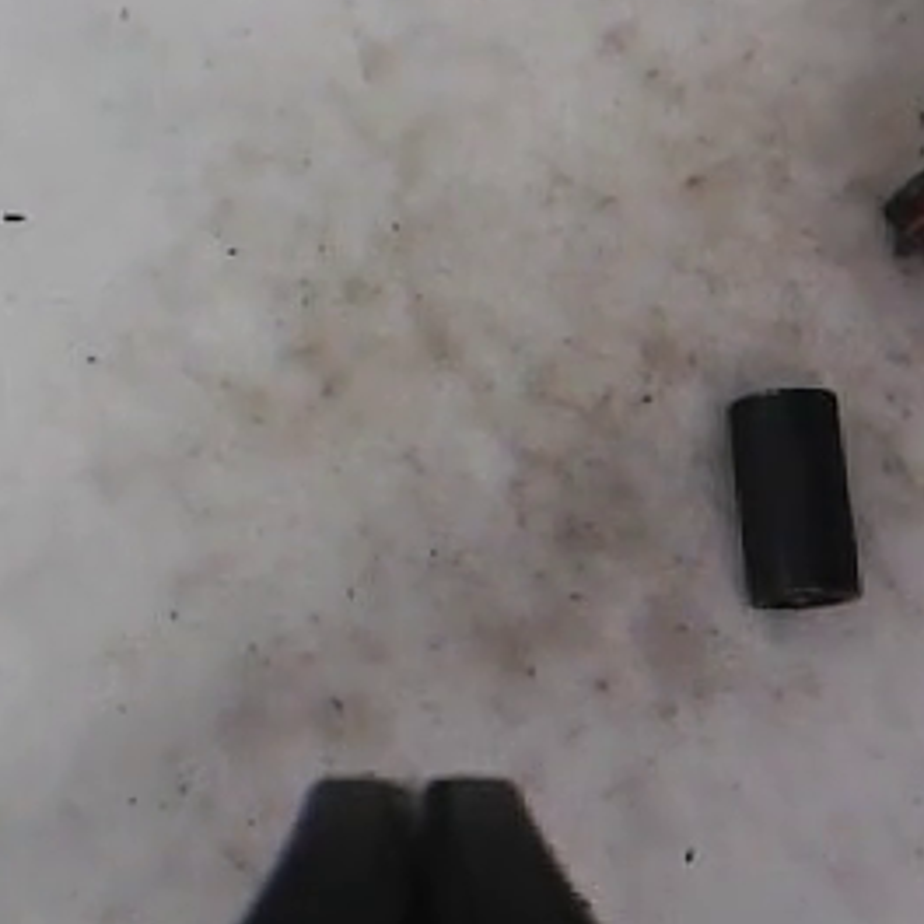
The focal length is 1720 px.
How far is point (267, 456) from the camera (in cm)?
28.3
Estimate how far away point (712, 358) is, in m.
0.29
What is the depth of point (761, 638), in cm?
28.4
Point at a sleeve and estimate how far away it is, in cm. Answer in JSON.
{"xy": [792, 495], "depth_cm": 27.6}
